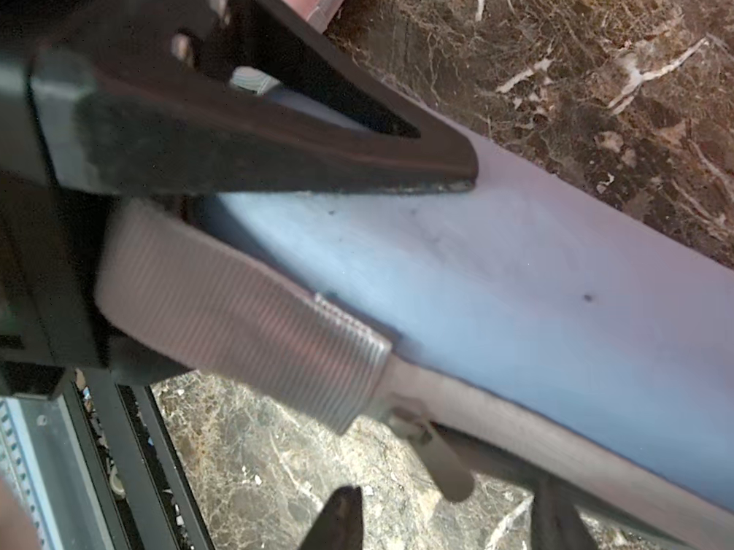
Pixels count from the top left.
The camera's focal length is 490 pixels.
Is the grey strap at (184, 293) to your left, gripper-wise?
Yes.
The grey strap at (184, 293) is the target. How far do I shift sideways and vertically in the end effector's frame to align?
Left 1.8 inches, then up 1.5 inches.
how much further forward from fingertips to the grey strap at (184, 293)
0.5 inches.
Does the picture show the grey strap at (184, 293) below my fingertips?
No.
